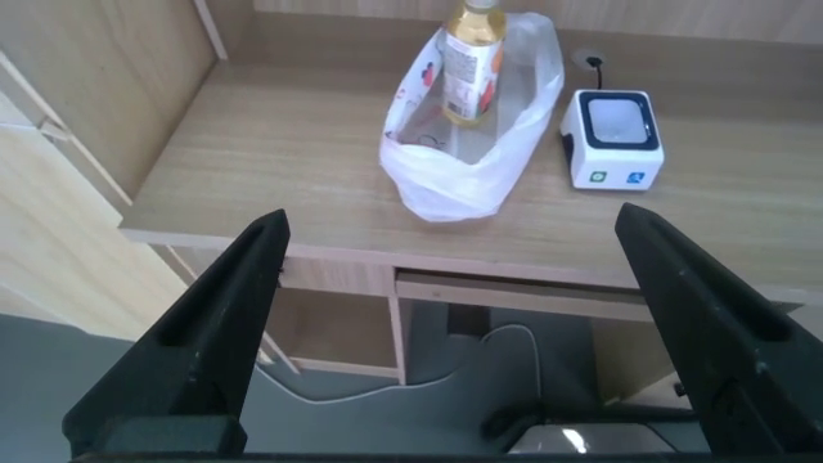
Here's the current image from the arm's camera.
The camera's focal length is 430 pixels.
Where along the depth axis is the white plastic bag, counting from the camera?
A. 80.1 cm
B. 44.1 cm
B
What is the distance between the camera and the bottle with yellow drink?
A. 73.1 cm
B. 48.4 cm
B
